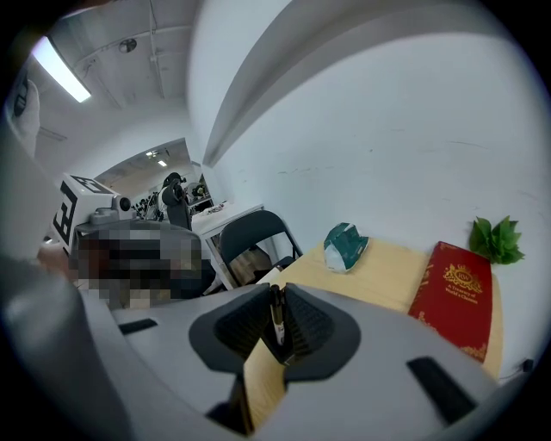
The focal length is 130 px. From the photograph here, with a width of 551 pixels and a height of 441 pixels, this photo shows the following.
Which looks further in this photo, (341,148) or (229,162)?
(229,162)

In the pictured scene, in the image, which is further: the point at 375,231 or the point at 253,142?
the point at 253,142

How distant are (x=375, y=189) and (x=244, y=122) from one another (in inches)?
35.81

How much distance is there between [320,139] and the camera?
0.432 meters

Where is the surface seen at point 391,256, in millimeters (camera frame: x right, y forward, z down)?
(345, 315, 110)

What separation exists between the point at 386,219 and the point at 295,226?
0.534 metres

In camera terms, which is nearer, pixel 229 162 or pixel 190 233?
pixel 190 233

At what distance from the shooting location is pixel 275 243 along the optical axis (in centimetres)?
123.7

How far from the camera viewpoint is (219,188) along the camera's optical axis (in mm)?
2460

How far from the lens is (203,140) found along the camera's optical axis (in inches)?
54.35

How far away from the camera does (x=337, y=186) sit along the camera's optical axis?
1.525 ft

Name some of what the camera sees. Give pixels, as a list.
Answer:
- slim dark marker (276, 314)

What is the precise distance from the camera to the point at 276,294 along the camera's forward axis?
0.104 metres

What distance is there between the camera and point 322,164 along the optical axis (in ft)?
1.573

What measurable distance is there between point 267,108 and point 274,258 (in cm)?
130.1

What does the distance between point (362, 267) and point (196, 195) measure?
3977mm

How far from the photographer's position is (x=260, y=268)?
1516 millimetres

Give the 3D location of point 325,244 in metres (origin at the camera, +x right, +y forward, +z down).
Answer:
(0.134, 0.348, 0.068)
